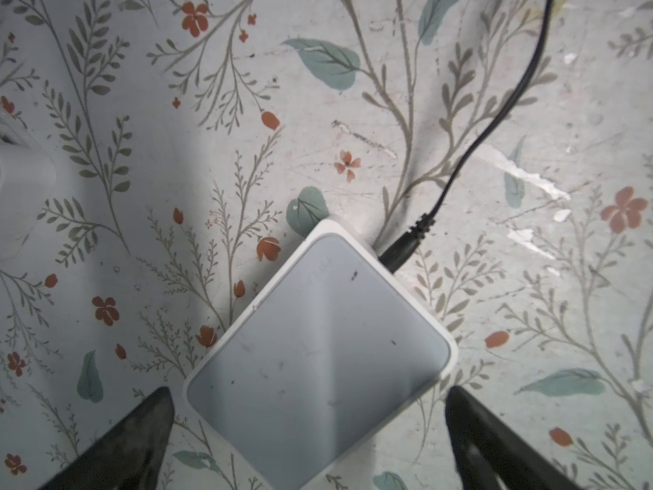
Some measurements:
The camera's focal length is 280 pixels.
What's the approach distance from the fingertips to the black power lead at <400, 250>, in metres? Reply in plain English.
The approach-axis offset between the TCP and the black power lead at <400, 250> is 0.035 m.

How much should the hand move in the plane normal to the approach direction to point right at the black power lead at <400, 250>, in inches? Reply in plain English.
In the end effector's frame, pointing the fingers straight at the black power lead at <400, 250> calls for a shift of 1.5 in to the right and 1.5 in up.

